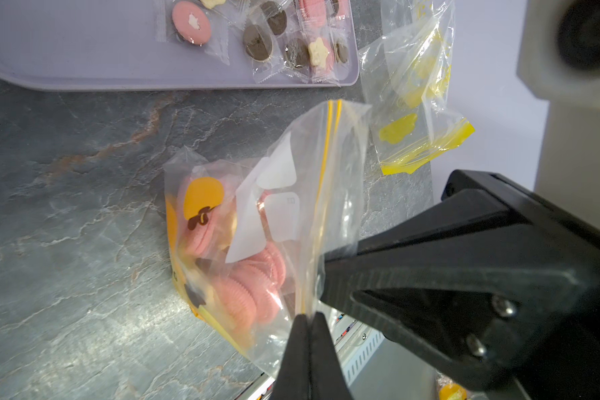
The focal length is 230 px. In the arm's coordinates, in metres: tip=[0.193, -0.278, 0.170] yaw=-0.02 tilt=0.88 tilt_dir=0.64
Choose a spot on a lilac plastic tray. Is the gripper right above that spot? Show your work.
Lilac plastic tray: at (50, 44)
Where the gripper would land: (187, 262)
Gap right in the picture ≈ -0.084 m
Gap up in the picture ≈ 0.145 m
Picture right, in the arm's axes = (cos(yaw), sin(yaw)) = (cos(-0.02), sin(-0.02)) = (1.000, -0.020)
Picture up, in the arm's axes = (-sin(yaw), cos(yaw)) = (0.020, 1.000)
Move = gap right · picture right + gap up · picture up = -0.084 · (1.000, -0.020) + 0.145 · (0.020, 1.000) = (-0.081, 0.147) m
Target = tip + move = (0.193, -0.278) + (-0.081, 0.147) = (0.112, -0.131) m
Length of the move = √((-0.081)² + 0.147²) = 0.168 m
Lined up (within 0.02 m)? 0.168 ≥ 0.02, so no
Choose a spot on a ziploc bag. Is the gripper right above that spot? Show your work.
Ziploc bag: at (406, 61)
Where the gripper would land: (187, 262)
Gap right in the picture ≈ 0.272 m
Gap up in the picture ≈ 0.245 m
Picture right, in the arm's axes = (cos(yaw), sin(yaw)) = (cos(-0.02), sin(-0.02)) = (1.000, -0.020)
Picture up, in the arm's axes = (-sin(yaw), cos(yaw)) = (0.020, 1.000)
Move = gap right · picture right + gap up · picture up = 0.272 · (1.000, -0.020) + 0.245 · (0.020, 1.000) = (0.277, 0.240) m
Target = tip + move = (0.193, -0.278) + (0.277, 0.240) = (0.470, -0.038) m
Length of the move = √(0.277² + 0.240²) = 0.367 m
Lined up (within 0.02 m)? 0.367 ≥ 0.02, so no
